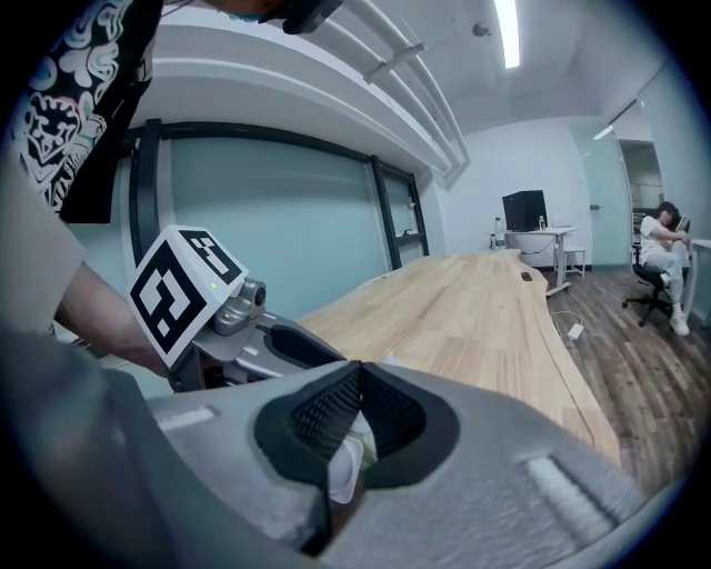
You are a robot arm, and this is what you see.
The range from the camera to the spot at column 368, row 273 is 1538 mm.
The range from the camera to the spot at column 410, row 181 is 2179 mm.
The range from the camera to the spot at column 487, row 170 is 2255 mm.
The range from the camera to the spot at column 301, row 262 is 1058 mm.
